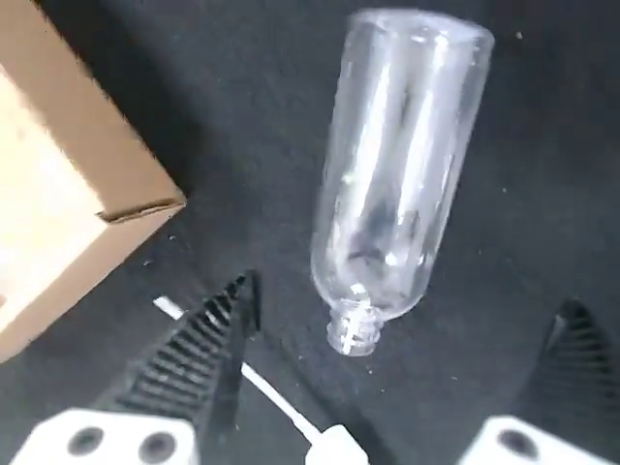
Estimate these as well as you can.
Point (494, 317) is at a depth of 16.9 centimetres.
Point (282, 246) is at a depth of 19.1 centimetres.
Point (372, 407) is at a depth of 19.4 centimetres.
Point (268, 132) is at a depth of 18.1 centimetres.
